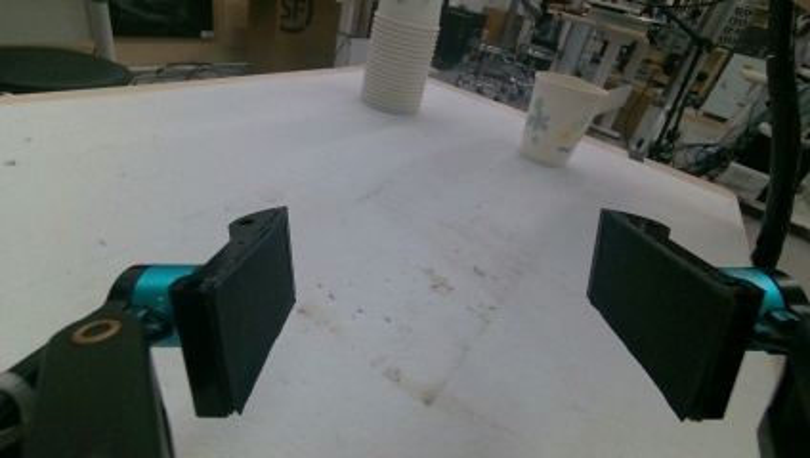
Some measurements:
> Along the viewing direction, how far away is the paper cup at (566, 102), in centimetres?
~39.1 centimetres
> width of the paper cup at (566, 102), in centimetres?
~6.0 centimetres
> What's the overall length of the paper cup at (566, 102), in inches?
~3.8 inches
